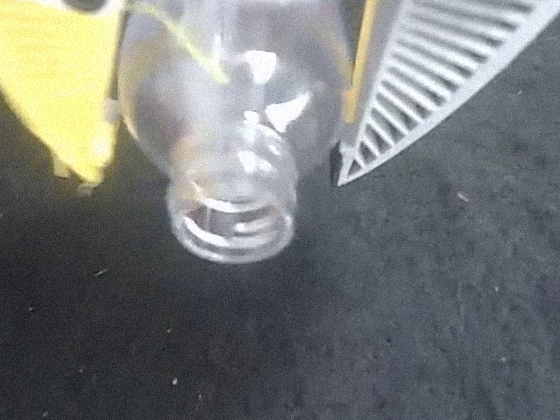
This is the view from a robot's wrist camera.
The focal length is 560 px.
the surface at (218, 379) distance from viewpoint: 12.2 cm
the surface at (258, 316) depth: 13.0 cm
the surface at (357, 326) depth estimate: 13.2 cm
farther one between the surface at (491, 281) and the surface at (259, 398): the surface at (491, 281)
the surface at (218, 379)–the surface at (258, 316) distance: 1.7 cm
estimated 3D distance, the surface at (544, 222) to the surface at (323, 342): 6.9 cm
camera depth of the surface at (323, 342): 13.0 cm
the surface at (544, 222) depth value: 15.1 cm
